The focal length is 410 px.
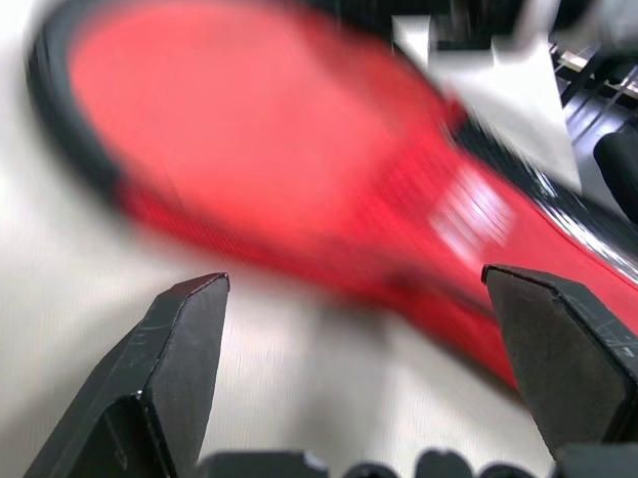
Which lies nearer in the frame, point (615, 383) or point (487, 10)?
point (615, 383)

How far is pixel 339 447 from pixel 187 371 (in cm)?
5.6

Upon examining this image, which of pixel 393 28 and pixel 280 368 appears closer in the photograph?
pixel 280 368

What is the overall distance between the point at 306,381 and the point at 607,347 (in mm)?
76

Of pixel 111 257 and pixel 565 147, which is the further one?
pixel 565 147

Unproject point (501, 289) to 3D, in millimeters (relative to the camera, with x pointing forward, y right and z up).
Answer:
(98, 45, -12)

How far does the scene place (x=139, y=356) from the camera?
6.3cm

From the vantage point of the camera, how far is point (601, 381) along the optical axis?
6.3cm

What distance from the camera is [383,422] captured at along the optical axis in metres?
0.12

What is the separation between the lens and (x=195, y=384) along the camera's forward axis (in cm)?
7.5

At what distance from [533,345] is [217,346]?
68mm

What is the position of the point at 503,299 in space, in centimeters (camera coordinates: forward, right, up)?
(9.7, 4.4, -1.5)

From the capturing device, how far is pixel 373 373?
125 millimetres

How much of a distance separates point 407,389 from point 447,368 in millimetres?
18

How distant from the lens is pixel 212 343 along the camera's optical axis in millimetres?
89

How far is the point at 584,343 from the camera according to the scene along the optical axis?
0.07 m

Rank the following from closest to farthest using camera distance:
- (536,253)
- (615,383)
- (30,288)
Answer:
(615,383)
(30,288)
(536,253)

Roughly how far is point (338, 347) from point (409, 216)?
54mm

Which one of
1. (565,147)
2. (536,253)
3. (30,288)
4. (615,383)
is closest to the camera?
(615,383)

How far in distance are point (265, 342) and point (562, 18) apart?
0.19m

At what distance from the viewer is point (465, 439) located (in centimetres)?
12.3

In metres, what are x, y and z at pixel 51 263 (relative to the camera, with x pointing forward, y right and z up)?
(0.111, -0.075, -0.007)

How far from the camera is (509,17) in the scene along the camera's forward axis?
169mm
